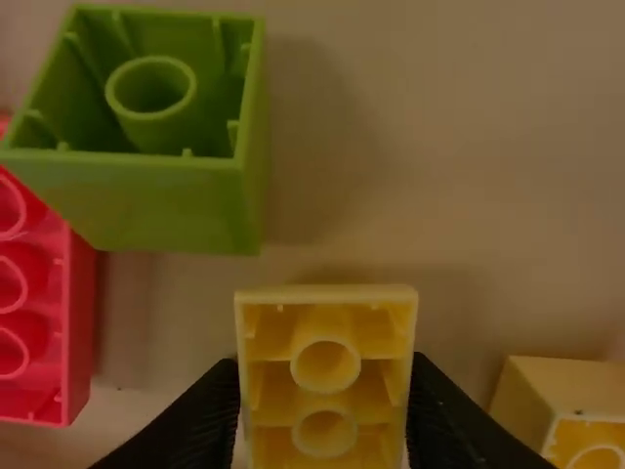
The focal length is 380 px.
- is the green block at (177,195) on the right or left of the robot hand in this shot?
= left
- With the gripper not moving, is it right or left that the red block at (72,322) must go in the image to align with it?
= right
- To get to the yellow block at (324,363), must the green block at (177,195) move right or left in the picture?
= right
